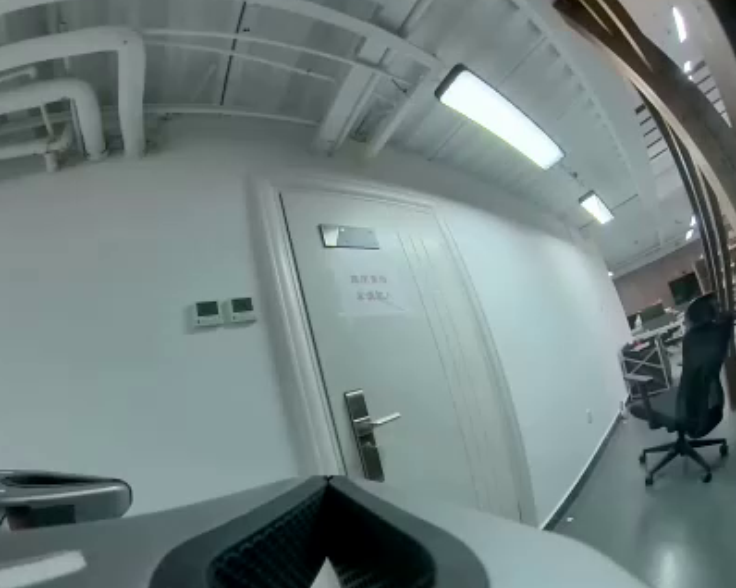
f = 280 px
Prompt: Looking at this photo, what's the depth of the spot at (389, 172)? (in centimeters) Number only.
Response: 158.7

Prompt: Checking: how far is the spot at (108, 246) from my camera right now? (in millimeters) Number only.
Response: 692

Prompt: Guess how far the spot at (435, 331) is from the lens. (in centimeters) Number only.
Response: 121.2

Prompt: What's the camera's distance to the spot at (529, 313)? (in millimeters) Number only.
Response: 1753

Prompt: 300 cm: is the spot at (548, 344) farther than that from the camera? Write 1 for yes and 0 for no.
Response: 0

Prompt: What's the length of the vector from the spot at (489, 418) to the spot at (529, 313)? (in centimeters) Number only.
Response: 89.2

